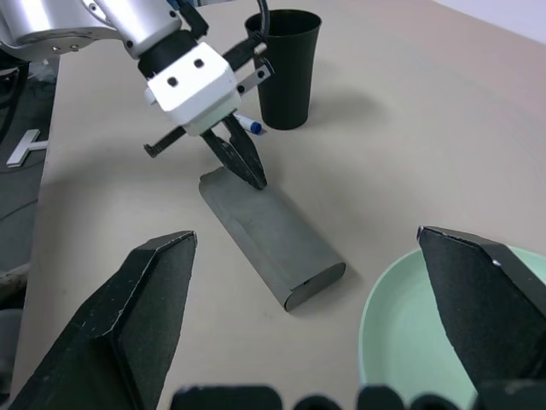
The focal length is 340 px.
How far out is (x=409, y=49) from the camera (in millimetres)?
538

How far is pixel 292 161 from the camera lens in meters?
0.364

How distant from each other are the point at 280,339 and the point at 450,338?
6.54 inches

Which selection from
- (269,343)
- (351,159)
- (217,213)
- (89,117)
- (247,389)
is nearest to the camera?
(247,389)

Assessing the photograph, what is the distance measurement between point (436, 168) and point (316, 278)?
0.196 meters

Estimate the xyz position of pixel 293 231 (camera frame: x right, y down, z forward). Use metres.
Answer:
(0.020, 0.020, 0.268)

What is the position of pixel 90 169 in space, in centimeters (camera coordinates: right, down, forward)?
(-20.0, -4.1, 37.7)

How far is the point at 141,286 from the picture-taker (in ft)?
0.223

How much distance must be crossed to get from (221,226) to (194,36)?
0.158 m

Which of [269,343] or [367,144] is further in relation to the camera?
[367,144]

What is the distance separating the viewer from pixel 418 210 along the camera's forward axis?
0.309 meters

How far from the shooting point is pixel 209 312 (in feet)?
0.833

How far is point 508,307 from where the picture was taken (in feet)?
0.219

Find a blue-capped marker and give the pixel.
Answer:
(251, 125)

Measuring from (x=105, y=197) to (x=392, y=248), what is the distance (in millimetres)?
282

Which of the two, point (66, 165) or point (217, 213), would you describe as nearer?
point (217, 213)

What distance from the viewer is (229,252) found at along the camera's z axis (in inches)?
11.38

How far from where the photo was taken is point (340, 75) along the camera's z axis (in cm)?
48.7
